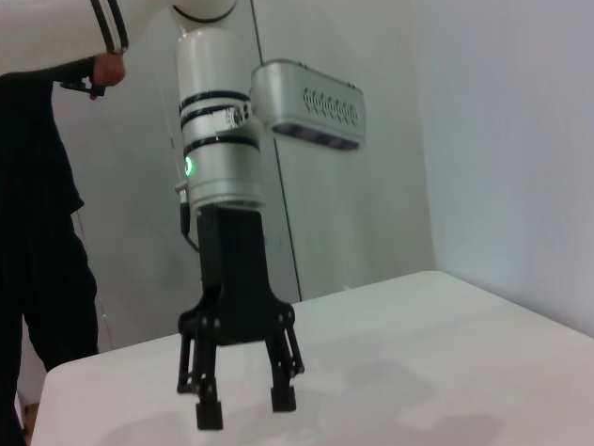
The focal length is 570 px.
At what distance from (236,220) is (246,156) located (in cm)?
5.1

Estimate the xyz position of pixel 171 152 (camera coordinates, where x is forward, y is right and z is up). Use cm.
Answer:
(192.2, -42.1, 23.6)

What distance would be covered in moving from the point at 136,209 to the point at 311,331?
4.305 feet

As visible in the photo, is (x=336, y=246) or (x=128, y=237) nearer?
(x=336, y=246)

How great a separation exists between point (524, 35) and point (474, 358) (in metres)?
0.383

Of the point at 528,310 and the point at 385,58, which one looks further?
the point at 385,58

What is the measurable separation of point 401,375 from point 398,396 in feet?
0.136

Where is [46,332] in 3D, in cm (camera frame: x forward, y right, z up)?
(134.2, -58.2, -25.5)

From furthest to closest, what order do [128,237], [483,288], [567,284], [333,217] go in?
[128,237], [333,217], [483,288], [567,284]

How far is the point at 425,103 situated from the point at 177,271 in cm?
133.5

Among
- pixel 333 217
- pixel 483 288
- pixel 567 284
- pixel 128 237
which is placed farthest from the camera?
pixel 128 237

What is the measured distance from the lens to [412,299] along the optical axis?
83.8cm

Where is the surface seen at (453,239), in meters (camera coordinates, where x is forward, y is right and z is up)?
(0.905, 0.249, -0.026)

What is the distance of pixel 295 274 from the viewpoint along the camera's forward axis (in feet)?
7.029

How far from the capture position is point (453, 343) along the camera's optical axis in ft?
2.254

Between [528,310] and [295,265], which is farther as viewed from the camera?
[295,265]

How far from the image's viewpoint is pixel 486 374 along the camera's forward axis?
608 millimetres

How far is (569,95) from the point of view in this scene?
638 mm

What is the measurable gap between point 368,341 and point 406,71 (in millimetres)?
602

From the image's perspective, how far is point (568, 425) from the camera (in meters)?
0.507

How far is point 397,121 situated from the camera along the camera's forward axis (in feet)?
3.851

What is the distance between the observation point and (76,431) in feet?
1.944

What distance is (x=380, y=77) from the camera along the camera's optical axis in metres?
1.200
